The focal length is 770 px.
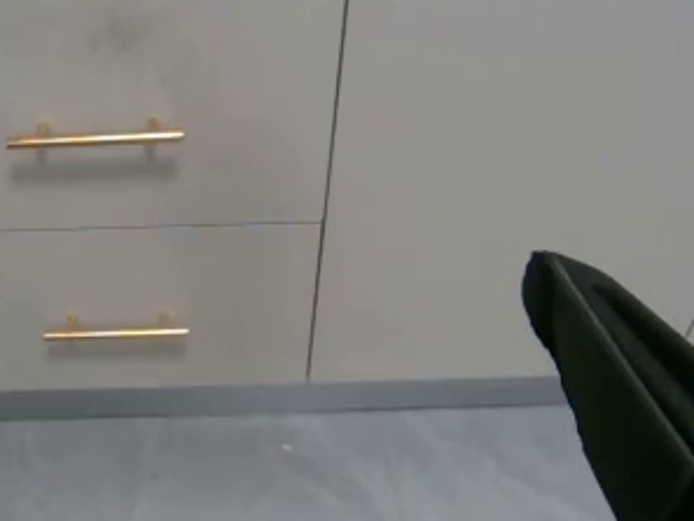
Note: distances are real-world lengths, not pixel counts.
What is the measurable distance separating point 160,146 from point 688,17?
479 mm

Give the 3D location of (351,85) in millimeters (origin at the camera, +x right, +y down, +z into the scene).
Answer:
(0, -162, 727)

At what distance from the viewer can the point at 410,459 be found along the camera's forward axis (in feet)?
3.087

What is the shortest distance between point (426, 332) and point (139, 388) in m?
0.359

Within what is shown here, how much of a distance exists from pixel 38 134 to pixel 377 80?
319mm

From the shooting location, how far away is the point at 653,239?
0.907 metres

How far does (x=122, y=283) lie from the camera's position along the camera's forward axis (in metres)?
0.808

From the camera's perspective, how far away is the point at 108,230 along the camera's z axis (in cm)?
76.4

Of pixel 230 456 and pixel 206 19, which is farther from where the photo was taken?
pixel 230 456

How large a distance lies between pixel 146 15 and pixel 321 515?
0.571 m

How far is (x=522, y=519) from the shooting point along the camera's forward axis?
90.9 cm

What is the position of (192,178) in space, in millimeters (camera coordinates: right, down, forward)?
(-155, -82, 747)

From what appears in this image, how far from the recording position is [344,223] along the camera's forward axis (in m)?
0.825

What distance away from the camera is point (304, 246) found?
0.826 m

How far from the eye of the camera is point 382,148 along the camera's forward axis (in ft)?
2.553

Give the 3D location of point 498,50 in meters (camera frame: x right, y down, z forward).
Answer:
(0.130, -0.189, 0.734)

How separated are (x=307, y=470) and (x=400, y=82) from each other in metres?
0.460

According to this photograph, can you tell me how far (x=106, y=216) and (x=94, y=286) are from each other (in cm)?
9.6

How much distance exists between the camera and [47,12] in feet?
1.999
